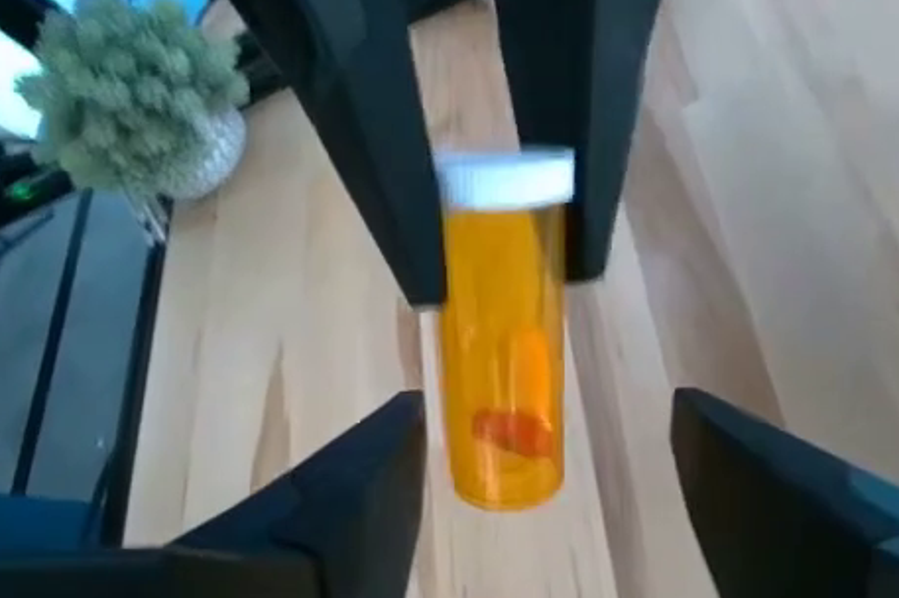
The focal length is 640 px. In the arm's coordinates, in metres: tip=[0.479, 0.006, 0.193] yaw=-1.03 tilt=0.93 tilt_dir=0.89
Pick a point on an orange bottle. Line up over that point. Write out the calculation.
Orange bottle: pixel (506, 353)
Where the gripper would land: (559, 414)
Error right in the image ~ -0.002 m
Error up in the image ~ 0.003 m
Image right, in the arm's axes = (cos(yaw), sin(yaw)) = (cos(-1.03), sin(-1.03)) = (0.515, -0.857)
Image up, in the arm's axes = (-sin(yaw), cos(yaw)) = (0.857, 0.515)
Move = error right * image right + error up * image up = -0.002 * (0.515, -0.857) + 0.003 * (0.857, 0.515) = (0.002, 0.003) m
New position = tip + move = (0.479, 0.006) + (0.002, 0.003) = (0.481, 0.009) m
Distance to move = sqrt(0.002**2 + 0.003**2) = 0.004 m
Lined up before moving (within 0.02 m)? 0.004 < 0.02, so yes
